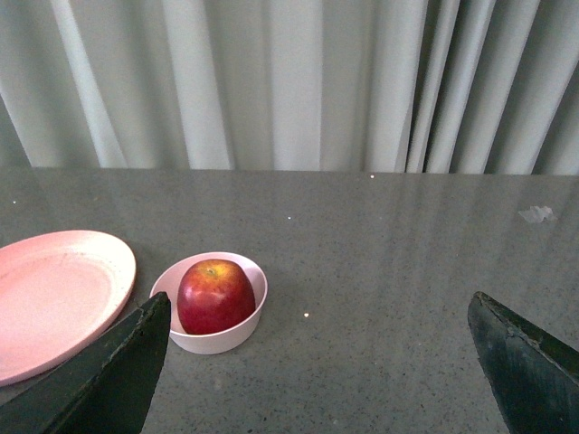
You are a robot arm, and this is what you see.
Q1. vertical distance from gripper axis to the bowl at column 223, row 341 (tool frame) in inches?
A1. Go 8.2in down.

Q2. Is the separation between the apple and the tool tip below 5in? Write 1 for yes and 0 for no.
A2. 0

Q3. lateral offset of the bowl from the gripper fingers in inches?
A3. For the bowl: 2.9in left.

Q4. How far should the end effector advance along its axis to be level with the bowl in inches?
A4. Approximately 6.7in.

